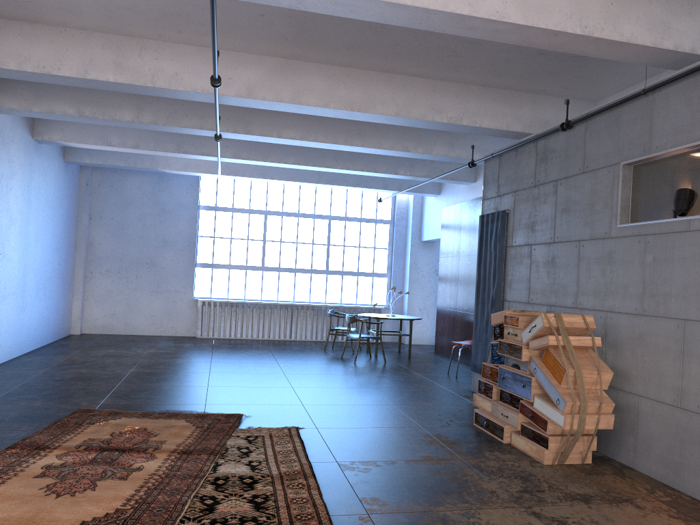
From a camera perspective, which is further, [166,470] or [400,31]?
[400,31]

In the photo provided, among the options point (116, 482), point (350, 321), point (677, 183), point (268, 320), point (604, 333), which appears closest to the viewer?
point (116, 482)

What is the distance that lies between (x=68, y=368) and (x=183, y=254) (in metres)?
5.30

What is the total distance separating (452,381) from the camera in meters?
9.35

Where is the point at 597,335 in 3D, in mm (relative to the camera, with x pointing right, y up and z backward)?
(2140, -576, -5852)

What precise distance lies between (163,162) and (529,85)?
769 centimetres

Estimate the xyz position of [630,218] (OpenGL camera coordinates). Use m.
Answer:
(2.37, 0.53, -5.63)

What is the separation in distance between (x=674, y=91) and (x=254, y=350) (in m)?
8.92

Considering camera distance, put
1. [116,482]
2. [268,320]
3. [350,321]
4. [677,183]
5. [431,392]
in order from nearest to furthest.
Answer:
[116,482] < [677,183] < [431,392] < [350,321] < [268,320]

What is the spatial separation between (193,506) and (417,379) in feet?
19.3

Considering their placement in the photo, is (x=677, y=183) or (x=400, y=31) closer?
(x=677, y=183)

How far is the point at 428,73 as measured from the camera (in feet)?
23.3

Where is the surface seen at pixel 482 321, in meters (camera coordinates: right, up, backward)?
(1.47, -0.63, -8.32)

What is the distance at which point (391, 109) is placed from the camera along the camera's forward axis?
7191 mm

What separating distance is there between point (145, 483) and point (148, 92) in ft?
14.6

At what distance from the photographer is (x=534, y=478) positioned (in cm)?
482

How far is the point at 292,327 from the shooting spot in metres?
14.1

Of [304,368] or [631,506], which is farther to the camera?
[304,368]

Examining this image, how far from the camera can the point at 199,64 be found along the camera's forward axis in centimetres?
665

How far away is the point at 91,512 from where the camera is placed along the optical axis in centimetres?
363

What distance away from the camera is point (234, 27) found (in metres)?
6.08

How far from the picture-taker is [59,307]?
11.9 metres

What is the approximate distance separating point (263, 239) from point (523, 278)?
8.23m
